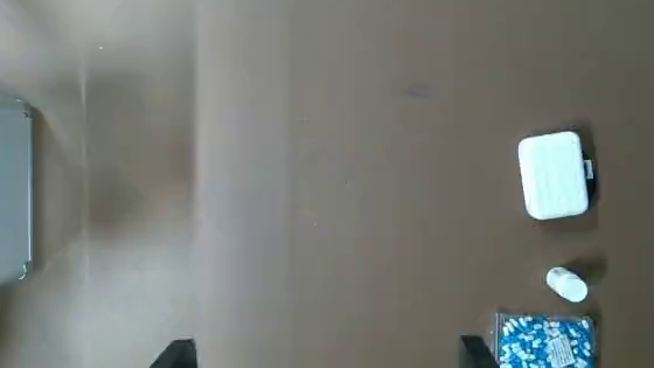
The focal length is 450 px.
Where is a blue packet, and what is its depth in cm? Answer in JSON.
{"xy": [535, 345], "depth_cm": 61.9}
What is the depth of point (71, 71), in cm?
62.8
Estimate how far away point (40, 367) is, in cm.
65.9
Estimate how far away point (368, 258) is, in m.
0.629
